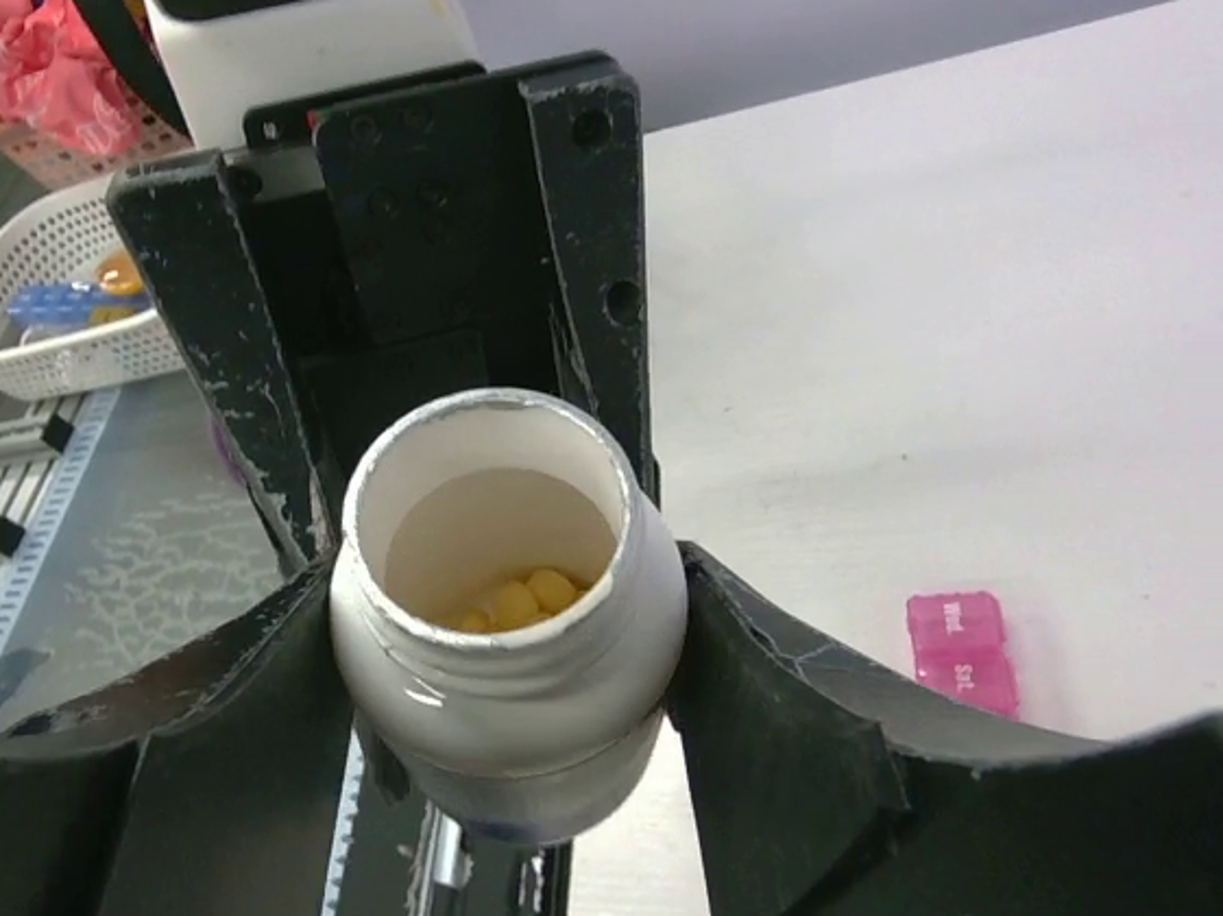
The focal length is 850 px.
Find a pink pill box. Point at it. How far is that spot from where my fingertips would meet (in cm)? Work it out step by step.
Where the fingertips would meet: pixel (514, 559), depth ≈ 14.9 cm
Pink pill box: pixel (953, 629), depth ≈ 38.6 cm
Forward = object depth − fingertip depth = 38.6 − 14.9 = 23.7 cm
Right of the fingertips ≈ 19.7 cm
Down from the fingertips ≈ 5.9 cm
Distance = √(forward² + right² + down²) = √(23.7² + 19.7² + 5.9²) = 31.4 cm
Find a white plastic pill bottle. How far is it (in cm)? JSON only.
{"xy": [522, 727], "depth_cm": 10.8}
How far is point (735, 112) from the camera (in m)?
0.685
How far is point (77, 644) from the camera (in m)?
0.623
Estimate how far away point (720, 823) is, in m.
0.108
